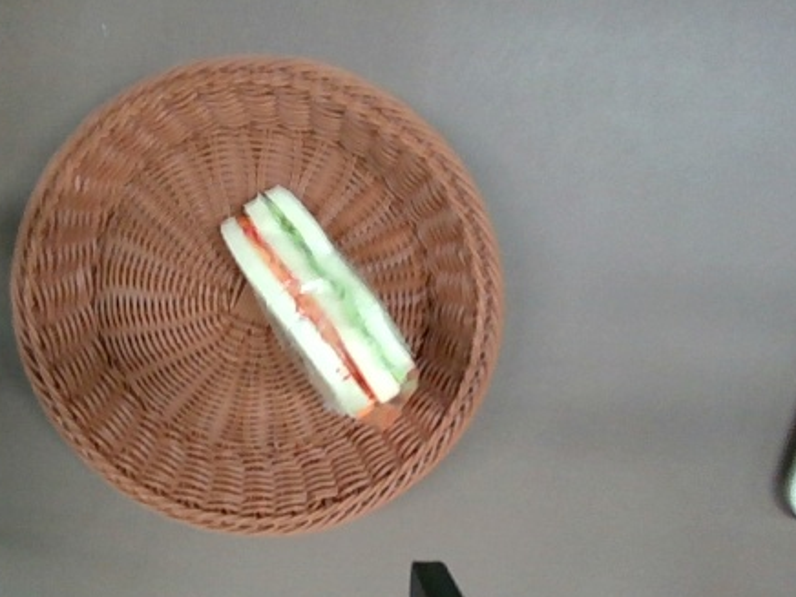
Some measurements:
**left/right + up/down from the tool axis to the sandwich**
Move the gripper 2.3 centimeters right and 3.4 centimeters up.

**From the wrist camera view, is the basket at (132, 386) on the gripper's left side? Return a boolean.**
True

